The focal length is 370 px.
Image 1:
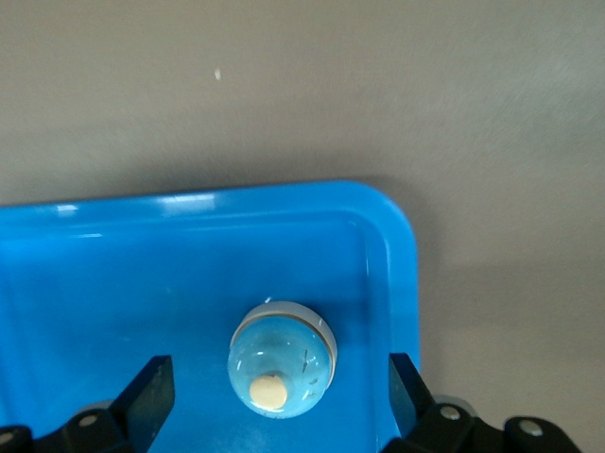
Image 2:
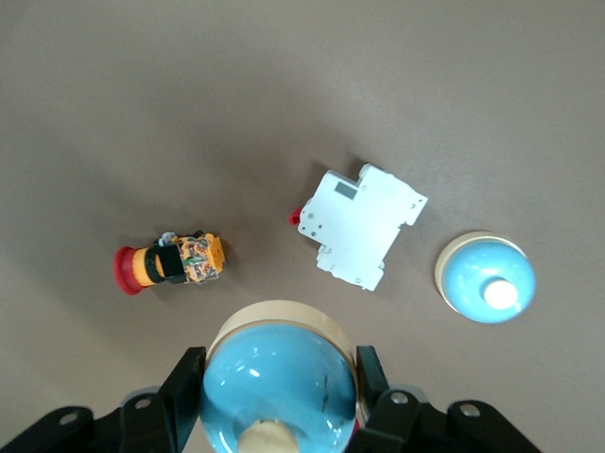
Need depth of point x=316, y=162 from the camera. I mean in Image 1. Its depth is about 8.0 inches.
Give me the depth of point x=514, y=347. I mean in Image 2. Close to 11.2 inches.
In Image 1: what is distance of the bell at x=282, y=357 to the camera 7.5 inches or so.
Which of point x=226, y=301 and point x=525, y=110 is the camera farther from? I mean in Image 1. It would be point x=226, y=301.
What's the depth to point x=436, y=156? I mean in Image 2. The camera is 10.2 inches from point x=436, y=156.
